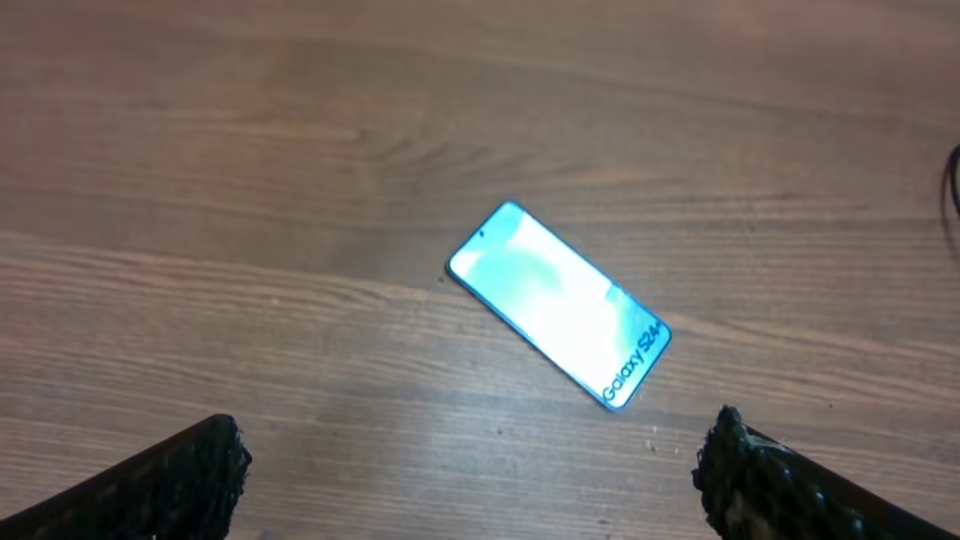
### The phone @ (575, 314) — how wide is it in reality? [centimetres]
7.3

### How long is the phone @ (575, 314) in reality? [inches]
6.2

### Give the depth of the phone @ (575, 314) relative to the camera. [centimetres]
34.6

